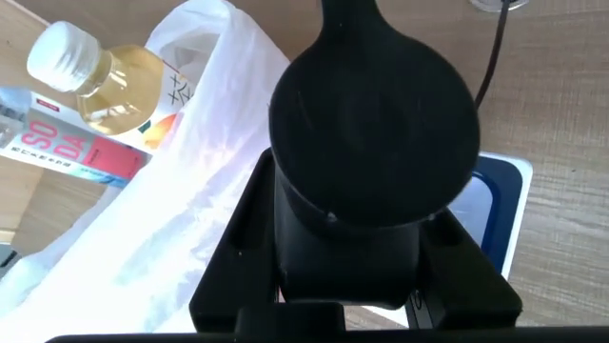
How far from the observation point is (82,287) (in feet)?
0.72

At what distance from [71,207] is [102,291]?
215mm

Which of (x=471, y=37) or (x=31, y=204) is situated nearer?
(x=471, y=37)

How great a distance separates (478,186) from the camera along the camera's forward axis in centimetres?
20.5

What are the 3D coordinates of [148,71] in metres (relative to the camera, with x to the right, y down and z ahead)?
(-0.111, -0.070, 0.222)

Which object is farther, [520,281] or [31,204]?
[31,204]

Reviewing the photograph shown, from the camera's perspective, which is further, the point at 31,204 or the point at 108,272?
the point at 31,204

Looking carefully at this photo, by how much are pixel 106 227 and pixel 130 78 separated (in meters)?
0.11

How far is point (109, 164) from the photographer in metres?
0.29

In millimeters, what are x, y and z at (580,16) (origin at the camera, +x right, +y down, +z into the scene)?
(200, -108, 217)

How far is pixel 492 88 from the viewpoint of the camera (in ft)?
0.74

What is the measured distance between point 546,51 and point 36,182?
1.969 ft

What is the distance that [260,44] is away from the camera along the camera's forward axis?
247 millimetres

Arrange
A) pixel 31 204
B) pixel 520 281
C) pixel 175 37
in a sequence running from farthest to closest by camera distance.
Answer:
pixel 31 204 → pixel 175 37 → pixel 520 281

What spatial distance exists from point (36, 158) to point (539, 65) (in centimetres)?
39.7

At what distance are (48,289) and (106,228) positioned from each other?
5.4cm

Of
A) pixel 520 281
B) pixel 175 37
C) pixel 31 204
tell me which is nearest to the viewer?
pixel 520 281

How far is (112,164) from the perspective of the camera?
291 millimetres

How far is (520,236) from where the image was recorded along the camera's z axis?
0.19 m

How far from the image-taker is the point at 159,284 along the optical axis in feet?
0.82

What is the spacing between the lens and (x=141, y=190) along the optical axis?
0.732ft

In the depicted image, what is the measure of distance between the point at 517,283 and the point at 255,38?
0.812 ft

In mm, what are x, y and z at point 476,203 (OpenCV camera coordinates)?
(116, 23, 203)
